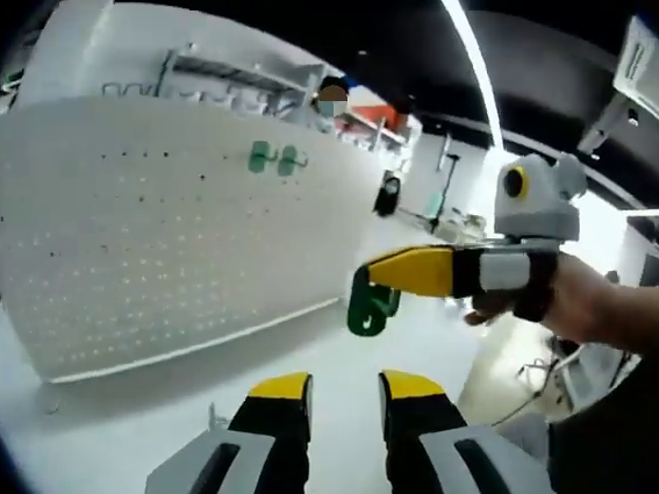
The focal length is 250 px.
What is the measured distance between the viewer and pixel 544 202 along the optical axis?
11.9 cm

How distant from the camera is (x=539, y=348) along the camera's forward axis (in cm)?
190.1

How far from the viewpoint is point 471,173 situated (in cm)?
463.7

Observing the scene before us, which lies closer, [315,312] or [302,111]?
[315,312]

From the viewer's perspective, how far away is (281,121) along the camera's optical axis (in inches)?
12.23

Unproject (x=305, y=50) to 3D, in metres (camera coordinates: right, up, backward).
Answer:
(-0.361, 2.620, -2.518)

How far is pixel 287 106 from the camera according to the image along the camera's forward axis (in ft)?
8.99

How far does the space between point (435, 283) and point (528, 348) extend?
296.8 centimetres

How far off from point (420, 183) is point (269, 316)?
5123mm

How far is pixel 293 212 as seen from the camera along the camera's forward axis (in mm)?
401

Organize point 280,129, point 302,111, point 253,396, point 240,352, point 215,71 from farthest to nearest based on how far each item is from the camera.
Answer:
point 215,71
point 302,111
point 240,352
point 280,129
point 253,396

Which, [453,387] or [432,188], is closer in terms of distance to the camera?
[453,387]

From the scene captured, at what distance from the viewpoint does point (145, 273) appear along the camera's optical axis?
0.25 m

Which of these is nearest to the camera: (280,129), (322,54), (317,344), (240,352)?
(280,129)

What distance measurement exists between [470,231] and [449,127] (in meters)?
3.05

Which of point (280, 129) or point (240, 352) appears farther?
point (240, 352)

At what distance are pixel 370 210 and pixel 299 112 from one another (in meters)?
1.27

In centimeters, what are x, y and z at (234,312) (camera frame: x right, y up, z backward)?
(-16.4, -10.9, -39.1)

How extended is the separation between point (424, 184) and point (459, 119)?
64.63 inches

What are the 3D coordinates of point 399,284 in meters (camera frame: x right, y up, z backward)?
(0.037, -0.020, -0.127)

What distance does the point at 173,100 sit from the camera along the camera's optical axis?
0.20 m

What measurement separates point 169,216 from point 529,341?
3.28 metres

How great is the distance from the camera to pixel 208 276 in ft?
1.07
